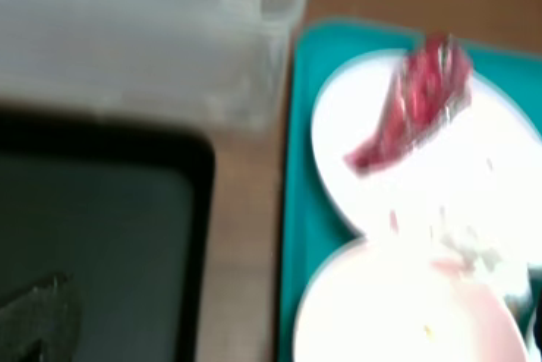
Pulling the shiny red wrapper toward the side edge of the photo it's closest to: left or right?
Right.
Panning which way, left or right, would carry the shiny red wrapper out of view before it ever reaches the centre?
Left.
